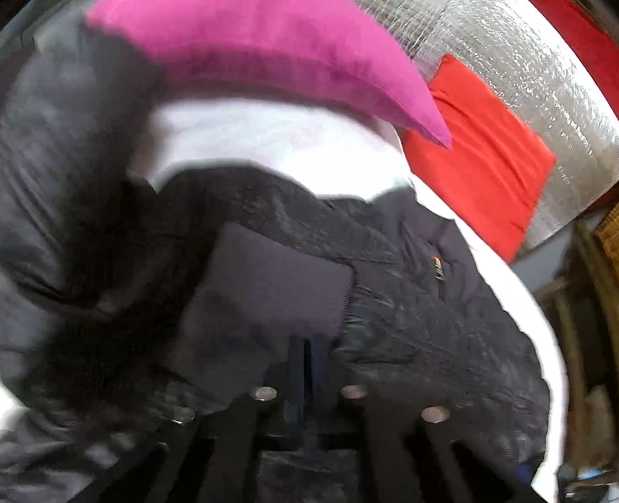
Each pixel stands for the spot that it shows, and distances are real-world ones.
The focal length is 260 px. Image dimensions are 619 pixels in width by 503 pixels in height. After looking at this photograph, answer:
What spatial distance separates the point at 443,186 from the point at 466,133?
5.81 inches

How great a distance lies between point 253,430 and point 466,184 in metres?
0.505

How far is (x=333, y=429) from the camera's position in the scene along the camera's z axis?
67mm

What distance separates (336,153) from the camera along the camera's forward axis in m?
0.231

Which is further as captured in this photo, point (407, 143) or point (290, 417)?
point (407, 143)

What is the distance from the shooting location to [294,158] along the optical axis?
8.43 inches

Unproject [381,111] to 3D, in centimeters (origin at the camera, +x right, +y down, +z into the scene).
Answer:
(7.5, -14.7, 23.8)

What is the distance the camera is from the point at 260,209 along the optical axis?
17.0cm

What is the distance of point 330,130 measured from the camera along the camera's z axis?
23.0 centimetres

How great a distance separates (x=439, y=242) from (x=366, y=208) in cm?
8.8

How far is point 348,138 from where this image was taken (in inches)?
9.33

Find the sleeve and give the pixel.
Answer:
(49, 195)

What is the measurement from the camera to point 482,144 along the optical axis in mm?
418

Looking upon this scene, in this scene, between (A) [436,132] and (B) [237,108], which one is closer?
(B) [237,108]

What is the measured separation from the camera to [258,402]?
76 mm

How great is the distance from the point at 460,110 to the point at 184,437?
2.039 ft

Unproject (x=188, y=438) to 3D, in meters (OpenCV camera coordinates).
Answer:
(-0.035, 0.054, 0.056)
